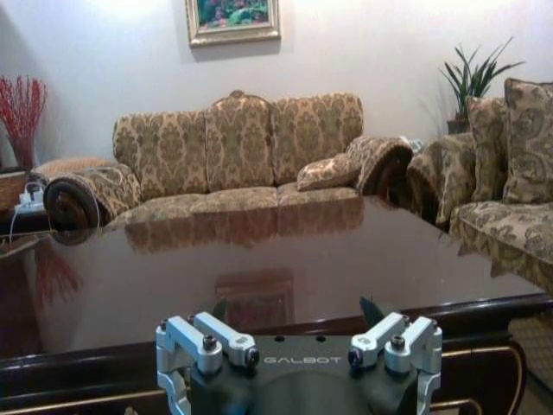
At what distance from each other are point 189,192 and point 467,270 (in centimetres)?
198.2

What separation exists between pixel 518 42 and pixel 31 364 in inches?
142.71

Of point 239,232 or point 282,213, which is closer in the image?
point 239,232

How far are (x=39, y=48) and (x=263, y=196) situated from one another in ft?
7.324

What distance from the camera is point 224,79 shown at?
2.513 meters

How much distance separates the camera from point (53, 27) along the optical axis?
2.382 meters

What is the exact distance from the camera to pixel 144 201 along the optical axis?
7.342ft

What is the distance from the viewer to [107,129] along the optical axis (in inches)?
99.48

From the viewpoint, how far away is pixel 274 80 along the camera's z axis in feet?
8.311

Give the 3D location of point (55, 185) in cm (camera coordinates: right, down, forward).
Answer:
(-135.4, -11.7, 169.3)

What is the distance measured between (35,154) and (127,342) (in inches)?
110.06

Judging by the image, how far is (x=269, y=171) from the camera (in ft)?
7.514

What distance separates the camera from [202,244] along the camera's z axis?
3.313 ft

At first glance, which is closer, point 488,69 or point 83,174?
point 83,174

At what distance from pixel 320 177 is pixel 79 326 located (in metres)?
1.479

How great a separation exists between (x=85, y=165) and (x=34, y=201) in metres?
0.427

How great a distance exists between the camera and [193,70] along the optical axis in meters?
2.490

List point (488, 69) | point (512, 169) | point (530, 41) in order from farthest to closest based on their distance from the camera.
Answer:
point (530, 41) → point (488, 69) → point (512, 169)

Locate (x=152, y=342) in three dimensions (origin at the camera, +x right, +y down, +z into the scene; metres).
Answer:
(-0.250, 0.195, 0.554)

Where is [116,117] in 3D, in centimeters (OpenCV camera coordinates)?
(-146.1, -63.3, 251.2)

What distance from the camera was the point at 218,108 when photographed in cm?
230.1

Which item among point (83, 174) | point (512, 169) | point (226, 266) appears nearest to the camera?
point (226, 266)

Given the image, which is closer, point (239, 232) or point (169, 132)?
point (239, 232)
